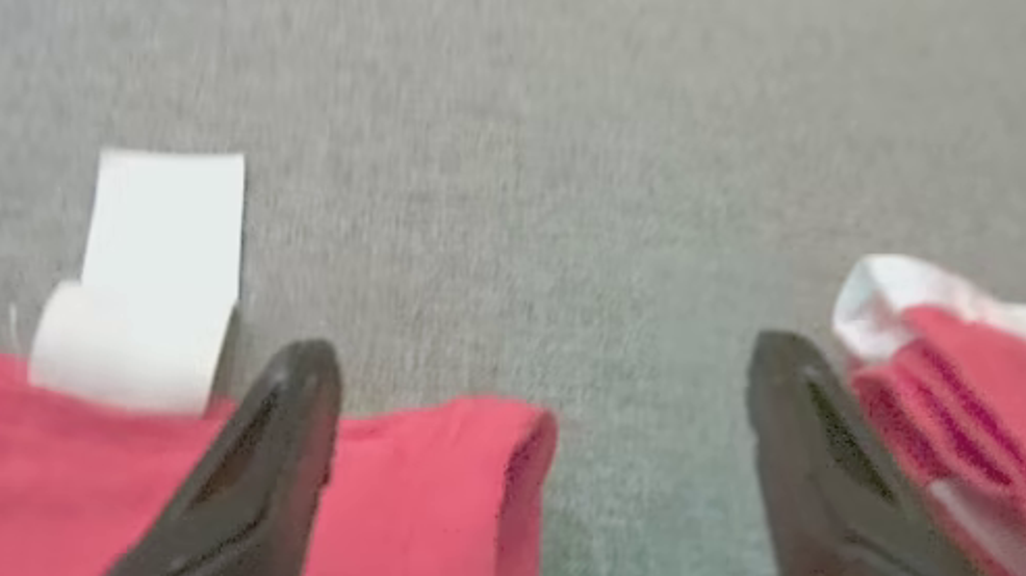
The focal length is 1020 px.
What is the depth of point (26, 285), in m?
0.164
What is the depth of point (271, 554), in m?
0.085
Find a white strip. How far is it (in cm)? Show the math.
Pixel: (155, 277)
Endpoints: (83, 254), (237, 297)
Apparent size = sqrt((237 - 83)^2 + (297 - 254)^2) = 160 px
Actual size ≈ 2.7 cm
Distance from the camera = focal length * actual size / apparent size = 1020 * 2.7 / 160 = 17.2 cm
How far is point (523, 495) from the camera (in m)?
0.145
